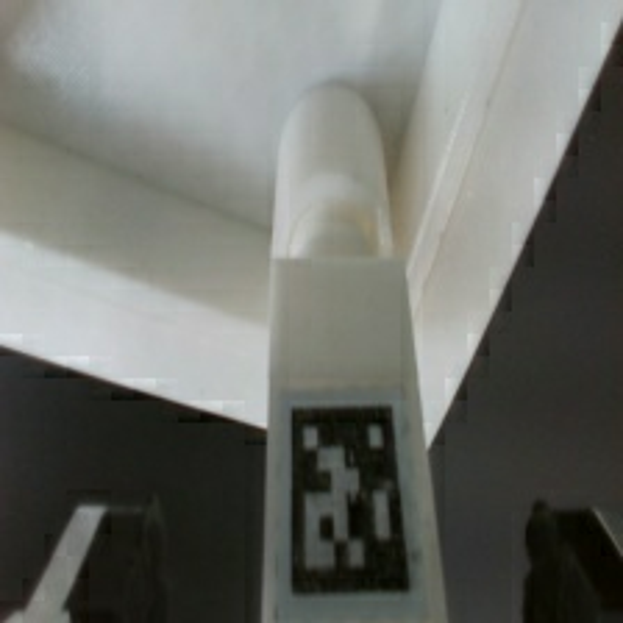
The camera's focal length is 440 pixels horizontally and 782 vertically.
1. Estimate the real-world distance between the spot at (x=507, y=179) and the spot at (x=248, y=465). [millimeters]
137 mm
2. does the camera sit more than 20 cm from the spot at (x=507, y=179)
no
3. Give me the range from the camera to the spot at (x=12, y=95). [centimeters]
12.6 cm
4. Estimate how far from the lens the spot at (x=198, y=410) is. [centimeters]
18.8 cm
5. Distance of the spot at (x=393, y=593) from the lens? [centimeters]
7.5 cm
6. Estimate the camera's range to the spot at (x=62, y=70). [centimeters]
12.3 cm
